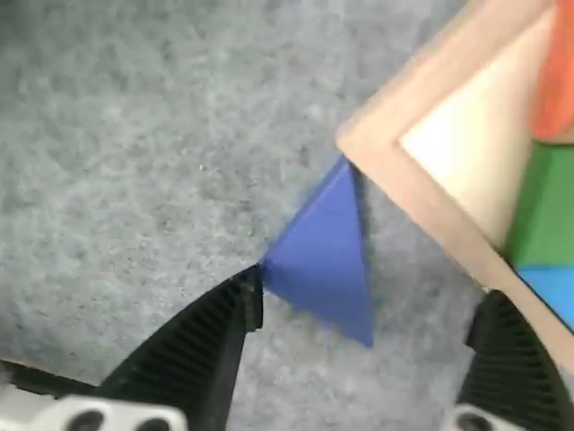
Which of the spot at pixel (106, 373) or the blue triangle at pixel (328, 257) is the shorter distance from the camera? blue triangle at pixel (328, 257)
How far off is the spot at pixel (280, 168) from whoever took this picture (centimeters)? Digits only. 11.6
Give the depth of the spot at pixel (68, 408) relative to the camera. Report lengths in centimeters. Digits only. 7.1
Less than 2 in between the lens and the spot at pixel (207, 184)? No
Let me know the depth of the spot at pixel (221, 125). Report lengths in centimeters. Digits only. 11.1
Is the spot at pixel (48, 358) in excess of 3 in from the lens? Yes
